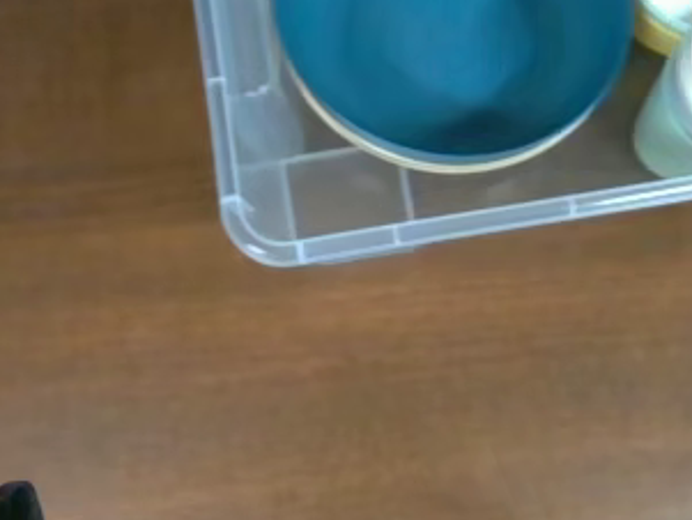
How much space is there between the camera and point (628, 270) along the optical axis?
1.486 feet

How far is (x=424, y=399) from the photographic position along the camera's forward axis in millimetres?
448

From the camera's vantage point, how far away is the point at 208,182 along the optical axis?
47.8 centimetres

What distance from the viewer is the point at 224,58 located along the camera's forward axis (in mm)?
352

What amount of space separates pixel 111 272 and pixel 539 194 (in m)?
0.268

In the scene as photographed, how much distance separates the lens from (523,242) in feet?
1.508

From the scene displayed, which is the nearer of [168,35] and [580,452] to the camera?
[580,452]

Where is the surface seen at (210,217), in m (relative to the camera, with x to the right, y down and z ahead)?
(-0.083, -0.026, 0.474)

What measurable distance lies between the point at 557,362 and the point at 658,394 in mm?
65

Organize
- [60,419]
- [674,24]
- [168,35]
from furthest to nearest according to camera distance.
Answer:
[168,35] → [60,419] → [674,24]

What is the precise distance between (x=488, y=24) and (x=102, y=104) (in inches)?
9.84

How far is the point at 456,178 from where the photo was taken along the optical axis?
0.465m

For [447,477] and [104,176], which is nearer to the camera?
[447,477]

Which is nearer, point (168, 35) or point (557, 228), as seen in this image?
point (557, 228)

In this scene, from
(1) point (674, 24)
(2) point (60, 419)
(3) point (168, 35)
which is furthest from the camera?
(3) point (168, 35)

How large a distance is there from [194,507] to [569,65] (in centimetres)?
34.0

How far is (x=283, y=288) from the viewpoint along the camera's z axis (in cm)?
46.4

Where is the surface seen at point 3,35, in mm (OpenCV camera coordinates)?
(-220, -145, 502)

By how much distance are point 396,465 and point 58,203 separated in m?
0.263

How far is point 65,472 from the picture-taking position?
0.453 m

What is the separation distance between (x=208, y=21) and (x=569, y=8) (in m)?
0.221

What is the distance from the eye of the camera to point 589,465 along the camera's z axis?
43.5 cm

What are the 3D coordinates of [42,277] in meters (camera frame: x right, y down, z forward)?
(-0.183, 0.010, 0.474)
